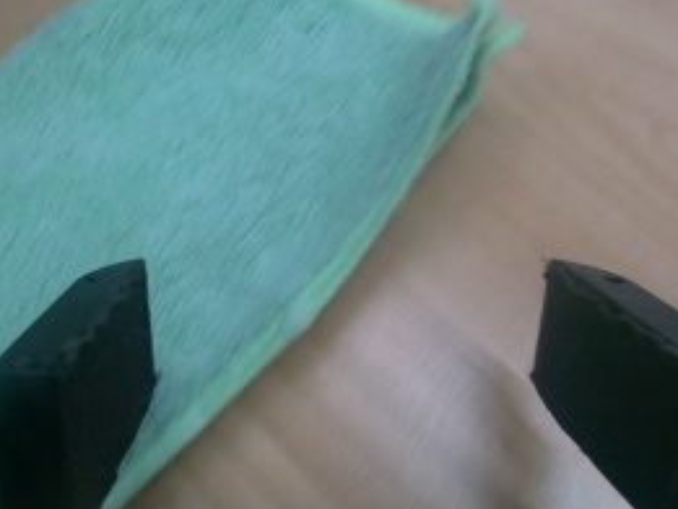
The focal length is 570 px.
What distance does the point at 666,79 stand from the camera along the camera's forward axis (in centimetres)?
16.1

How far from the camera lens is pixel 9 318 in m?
0.119

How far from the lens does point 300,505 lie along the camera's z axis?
0.114m

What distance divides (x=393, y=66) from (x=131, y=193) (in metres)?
0.079

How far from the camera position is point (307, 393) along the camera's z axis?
12.4cm

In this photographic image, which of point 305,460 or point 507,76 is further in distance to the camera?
point 507,76

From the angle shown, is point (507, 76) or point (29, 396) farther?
point (507, 76)

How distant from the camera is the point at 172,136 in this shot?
5.91 inches

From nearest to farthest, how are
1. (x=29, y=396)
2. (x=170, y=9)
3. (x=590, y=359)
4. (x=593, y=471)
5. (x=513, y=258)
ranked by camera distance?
(x=29, y=396) → (x=590, y=359) → (x=593, y=471) → (x=513, y=258) → (x=170, y=9)

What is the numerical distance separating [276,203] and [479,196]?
51 mm

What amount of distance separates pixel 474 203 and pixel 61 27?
0.129 metres

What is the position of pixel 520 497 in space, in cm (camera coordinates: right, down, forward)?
(3.6, 4.8, 11.3)

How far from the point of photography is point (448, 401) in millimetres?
122

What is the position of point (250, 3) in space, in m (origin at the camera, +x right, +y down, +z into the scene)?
(-0.026, -0.073, 0.164)

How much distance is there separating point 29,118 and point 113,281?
98mm

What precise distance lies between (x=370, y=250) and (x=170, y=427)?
2.43 inches

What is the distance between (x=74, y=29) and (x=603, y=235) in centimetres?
15.5

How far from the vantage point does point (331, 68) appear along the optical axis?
15.8 cm

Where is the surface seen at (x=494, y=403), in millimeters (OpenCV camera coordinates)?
(33, 32, 122)

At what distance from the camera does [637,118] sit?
0.509 ft

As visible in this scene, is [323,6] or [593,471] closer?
[593,471]

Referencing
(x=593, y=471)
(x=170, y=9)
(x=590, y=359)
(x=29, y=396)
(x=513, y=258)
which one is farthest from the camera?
(x=170, y=9)

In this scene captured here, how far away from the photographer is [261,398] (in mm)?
124
